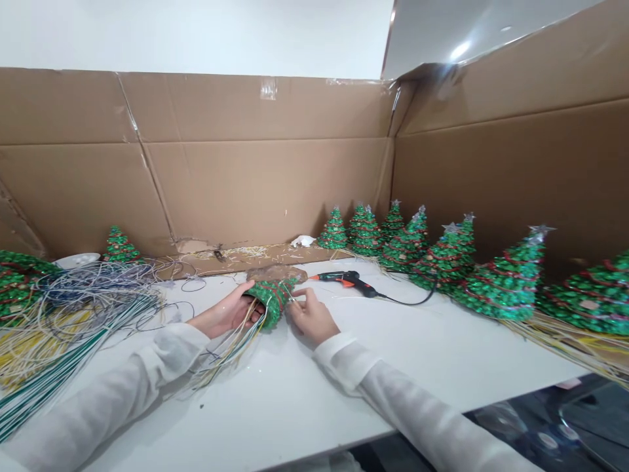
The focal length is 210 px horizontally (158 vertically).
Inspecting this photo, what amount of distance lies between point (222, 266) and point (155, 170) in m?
0.40

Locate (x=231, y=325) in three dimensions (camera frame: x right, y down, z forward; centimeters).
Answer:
(-14.1, 20.2, 32.8)

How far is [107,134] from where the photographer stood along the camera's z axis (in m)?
0.38

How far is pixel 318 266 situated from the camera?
0.61m

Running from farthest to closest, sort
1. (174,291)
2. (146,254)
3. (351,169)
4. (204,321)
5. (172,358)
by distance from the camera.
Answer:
1. (351,169)
2. (146,254)
3. (174,291)
4. (204,321)
5. (172,358)

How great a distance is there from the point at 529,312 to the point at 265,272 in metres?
0.49

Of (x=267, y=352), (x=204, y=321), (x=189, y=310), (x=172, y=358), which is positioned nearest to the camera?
(x=172, y=358)

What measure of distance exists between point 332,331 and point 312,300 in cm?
6.6

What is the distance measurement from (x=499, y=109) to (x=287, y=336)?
29.80 inches

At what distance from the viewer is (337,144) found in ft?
2.14

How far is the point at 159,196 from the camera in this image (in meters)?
0.50

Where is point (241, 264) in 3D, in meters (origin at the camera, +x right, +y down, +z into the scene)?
(-0.218, 0.113, 0.580)

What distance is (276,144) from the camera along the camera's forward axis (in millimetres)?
570

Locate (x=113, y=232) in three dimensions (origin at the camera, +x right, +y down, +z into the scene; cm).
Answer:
(-55.2, -1.5, 45.4)

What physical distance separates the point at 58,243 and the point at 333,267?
2.643ft

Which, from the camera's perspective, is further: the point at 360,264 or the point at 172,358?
the point at 360,264

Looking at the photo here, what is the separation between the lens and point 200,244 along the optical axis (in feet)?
2.33

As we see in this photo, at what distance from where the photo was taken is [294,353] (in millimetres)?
335

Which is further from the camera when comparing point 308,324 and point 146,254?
point 146,254

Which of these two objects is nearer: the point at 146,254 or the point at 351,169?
the point at 146,254

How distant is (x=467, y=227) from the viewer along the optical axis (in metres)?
0.58

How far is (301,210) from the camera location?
2.370ft

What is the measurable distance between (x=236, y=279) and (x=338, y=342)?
307 millimetres
